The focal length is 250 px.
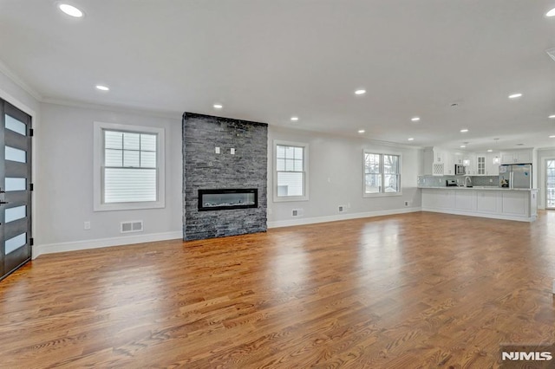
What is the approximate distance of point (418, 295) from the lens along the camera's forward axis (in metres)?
2.62

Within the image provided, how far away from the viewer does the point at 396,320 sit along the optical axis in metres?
2.16

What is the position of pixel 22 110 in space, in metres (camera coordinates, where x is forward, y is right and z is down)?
(3.61, -3.60, -1.05)

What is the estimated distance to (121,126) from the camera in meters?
4.76

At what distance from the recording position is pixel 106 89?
3.77 metres

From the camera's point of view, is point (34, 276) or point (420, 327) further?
point (34, 276)

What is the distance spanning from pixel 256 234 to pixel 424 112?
14.0 feet

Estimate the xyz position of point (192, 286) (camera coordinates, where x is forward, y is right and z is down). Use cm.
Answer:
(290, -96, 116)

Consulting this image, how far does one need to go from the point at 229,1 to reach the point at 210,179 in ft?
12.6

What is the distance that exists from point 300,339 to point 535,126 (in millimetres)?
7908

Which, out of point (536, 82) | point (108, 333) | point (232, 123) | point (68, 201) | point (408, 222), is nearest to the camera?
point (108, 333)

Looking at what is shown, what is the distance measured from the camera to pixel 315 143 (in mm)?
7195

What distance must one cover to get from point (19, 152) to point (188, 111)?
2547mm

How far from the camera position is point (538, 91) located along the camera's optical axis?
376cm

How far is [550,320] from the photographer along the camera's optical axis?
7.04 ft

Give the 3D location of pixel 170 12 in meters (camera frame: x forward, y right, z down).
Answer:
(2.05, -0.86, -1.39)

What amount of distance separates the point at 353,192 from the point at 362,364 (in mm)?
6652

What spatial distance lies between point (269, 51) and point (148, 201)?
383 cm

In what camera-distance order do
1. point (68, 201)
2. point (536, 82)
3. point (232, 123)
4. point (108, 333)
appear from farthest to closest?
point (232, 123), point (68, 201), point (536, 82), point (108, 333)

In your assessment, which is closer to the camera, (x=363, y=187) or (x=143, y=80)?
(x=143, y=80)

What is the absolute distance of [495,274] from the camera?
10.5ft

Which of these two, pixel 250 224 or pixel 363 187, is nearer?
pixel 250 224

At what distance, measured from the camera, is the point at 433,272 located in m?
3.28
